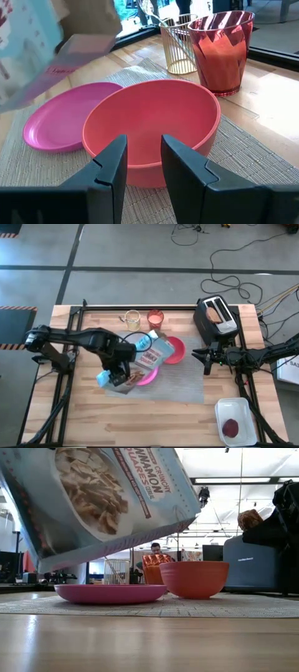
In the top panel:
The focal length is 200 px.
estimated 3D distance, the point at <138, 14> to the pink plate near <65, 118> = 17.8 in.
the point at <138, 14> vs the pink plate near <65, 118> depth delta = 10.8 in.
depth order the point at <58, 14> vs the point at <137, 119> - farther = The point at <137, 119>.
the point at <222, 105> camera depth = 13.1 in.
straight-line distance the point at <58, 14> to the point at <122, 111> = 6.5 in.
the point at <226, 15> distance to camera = 13.2 in.
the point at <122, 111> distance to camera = 11.6 in.
